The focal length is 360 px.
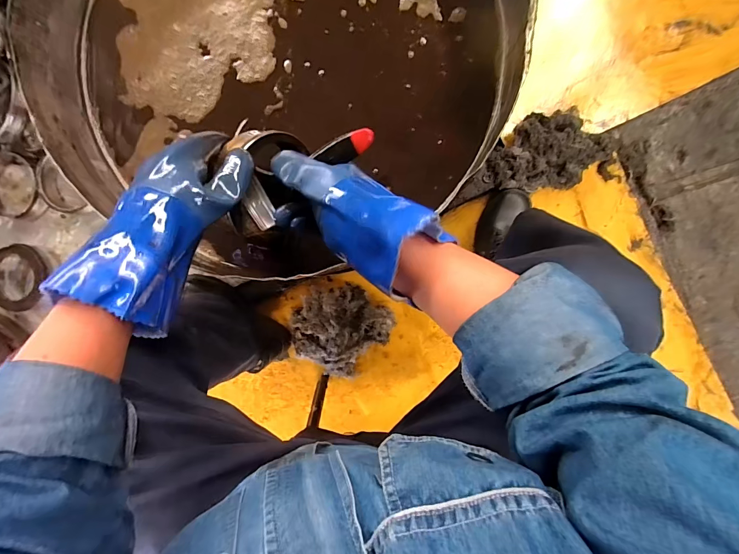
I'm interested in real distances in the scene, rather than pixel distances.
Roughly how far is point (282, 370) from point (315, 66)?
0.592 metres

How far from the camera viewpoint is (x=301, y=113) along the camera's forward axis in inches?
17.89

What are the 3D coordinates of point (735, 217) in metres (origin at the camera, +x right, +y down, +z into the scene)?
(0.656, -0.107, 0.637)

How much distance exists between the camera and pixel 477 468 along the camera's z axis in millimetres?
205

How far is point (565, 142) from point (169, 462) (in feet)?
2.529

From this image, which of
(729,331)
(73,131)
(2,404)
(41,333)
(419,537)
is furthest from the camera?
(729,331)

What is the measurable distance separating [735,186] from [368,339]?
0.733 meters

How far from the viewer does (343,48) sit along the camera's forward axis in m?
0.447

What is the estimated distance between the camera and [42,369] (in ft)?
0.812

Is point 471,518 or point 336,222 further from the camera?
point 336,222

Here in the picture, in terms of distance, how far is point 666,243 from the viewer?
66.6 centimetres

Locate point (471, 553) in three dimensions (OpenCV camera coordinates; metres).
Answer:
(0.049, 0.134, 0.172)

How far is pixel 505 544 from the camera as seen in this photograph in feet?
0.562

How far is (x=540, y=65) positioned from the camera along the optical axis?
2.376 feet

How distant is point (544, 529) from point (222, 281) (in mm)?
689

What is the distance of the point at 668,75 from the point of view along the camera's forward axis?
0.677 metres

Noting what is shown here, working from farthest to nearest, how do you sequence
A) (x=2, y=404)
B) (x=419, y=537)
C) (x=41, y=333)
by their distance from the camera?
(x=41, y=333) > (x=2, y=404) > (x=419, y=537)

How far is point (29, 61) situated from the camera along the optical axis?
405 mm

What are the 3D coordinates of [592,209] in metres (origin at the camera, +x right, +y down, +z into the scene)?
(0.432, -0.130, 0.689)

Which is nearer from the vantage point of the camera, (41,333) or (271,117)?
(41,333)

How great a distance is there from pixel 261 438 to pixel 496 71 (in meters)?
0.535

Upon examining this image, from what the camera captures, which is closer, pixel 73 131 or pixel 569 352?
pixel 569 352

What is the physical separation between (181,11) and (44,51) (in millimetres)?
166
